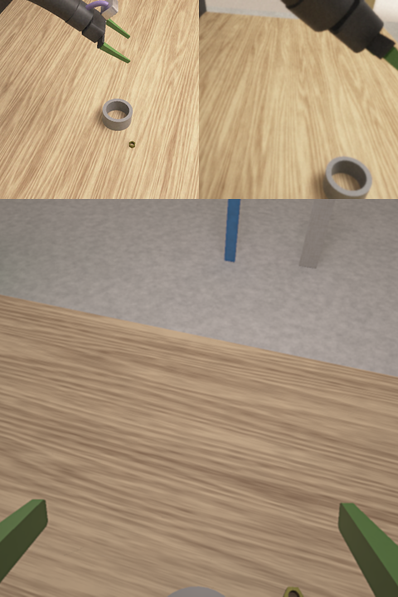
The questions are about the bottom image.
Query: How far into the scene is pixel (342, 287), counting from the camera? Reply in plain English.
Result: Seen from the camera, pixel (342, 287) lies at a depth of 2.48m.
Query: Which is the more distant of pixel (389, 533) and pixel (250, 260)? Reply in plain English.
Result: Of pixel (389, 533) and pixel (250, 260), the more distant from the viewpoint is pixel (250, 260).
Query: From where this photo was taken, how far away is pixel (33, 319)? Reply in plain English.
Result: The z-distance from the camera to pixel (33, 319) is 0.70m.
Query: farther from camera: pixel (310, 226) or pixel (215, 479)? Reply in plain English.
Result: Measured from the camera, the farther of pixel (310, 226) and pixel (215, 479) is pixel (310, 226).
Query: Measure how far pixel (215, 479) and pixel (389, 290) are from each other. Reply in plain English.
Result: The direct distance between pixel (215, 479) and pixel (389, 290) works out to 2.56m.
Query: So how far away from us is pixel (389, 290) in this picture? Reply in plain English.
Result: The estimated depth of pixel (389, 290) from the camera is 2.46m.
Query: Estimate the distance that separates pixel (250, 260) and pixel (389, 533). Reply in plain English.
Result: Pixel (389, 533) lies at a distance from pixel (250, 260) of about 2.64m.
